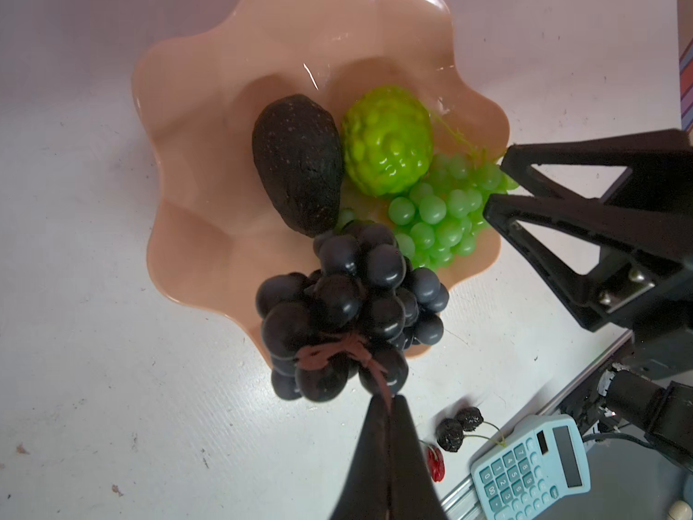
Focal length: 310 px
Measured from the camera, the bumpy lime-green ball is 19.6 cm away.
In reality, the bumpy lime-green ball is 6.0 cm wide.
